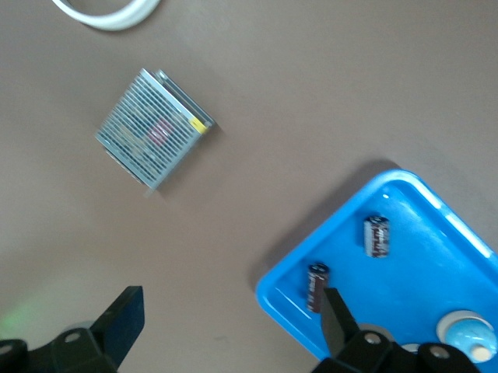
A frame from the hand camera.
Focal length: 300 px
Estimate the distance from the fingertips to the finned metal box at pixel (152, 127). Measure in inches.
10.6
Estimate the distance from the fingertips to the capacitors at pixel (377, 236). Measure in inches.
10.3
